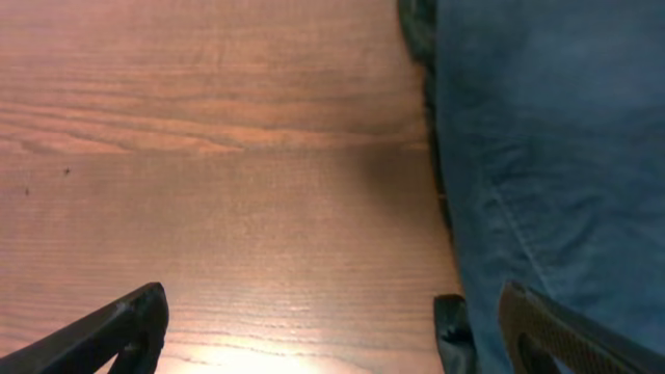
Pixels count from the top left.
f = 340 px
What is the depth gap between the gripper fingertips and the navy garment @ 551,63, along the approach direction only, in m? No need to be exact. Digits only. 0.23
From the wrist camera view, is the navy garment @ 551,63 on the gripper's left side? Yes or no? no
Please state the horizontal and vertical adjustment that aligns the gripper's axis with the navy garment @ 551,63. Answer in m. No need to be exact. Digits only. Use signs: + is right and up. 0.19, 0.05
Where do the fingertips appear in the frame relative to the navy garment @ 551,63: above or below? below
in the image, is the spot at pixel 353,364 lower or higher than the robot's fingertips lower
